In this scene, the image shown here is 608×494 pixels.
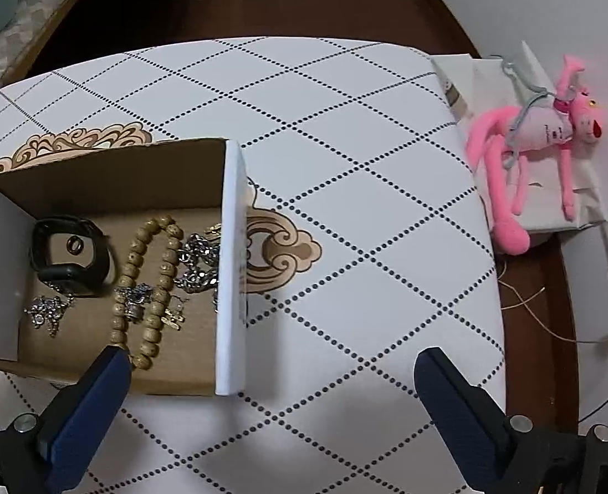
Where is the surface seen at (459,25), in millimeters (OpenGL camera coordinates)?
(548, 747, -902)

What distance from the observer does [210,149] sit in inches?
6.46

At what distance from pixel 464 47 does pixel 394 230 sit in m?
1.059

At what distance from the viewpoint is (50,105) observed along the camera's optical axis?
253mm

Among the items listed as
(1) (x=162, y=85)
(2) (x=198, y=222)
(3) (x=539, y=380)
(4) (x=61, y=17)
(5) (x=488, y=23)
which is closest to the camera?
(2) (x=198, y=222)

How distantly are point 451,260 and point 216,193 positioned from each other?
0.161 meters

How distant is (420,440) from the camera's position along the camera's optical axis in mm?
179

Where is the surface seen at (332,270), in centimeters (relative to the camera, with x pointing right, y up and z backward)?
(1.8, -1.4, -21.2)

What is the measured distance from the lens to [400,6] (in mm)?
1034

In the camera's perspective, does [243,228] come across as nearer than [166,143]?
No

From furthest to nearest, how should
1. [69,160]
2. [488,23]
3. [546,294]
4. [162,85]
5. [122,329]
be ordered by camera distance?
[488,23] → [546,294] → [162,85] → [122,329] → [69,160]

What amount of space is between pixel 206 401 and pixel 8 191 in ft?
0.632

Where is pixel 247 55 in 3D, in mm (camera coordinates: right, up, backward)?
(-48, 176, -276)

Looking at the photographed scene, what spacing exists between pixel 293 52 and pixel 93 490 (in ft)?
1.268

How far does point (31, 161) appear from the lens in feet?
0.754

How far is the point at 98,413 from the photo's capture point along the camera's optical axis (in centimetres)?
7.4

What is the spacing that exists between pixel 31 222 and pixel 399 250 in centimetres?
27.0

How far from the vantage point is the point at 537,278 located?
0.675 metres

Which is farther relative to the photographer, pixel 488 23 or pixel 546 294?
pixel 488 23

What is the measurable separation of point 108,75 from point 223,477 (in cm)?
35.4

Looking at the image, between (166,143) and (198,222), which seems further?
(198,222)

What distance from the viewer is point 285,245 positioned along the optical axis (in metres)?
0.216

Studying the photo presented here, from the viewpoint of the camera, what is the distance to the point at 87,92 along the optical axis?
0.258 m
